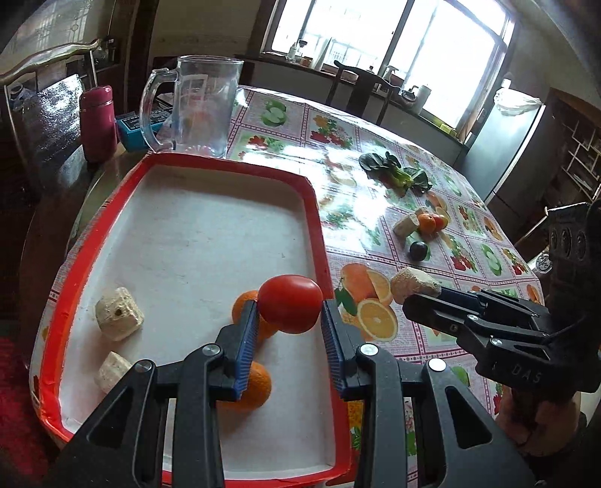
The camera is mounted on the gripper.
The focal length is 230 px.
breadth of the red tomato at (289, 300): 3.2 cm
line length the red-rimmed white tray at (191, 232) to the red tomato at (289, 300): 14.5 cm
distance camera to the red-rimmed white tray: 21.0 cm
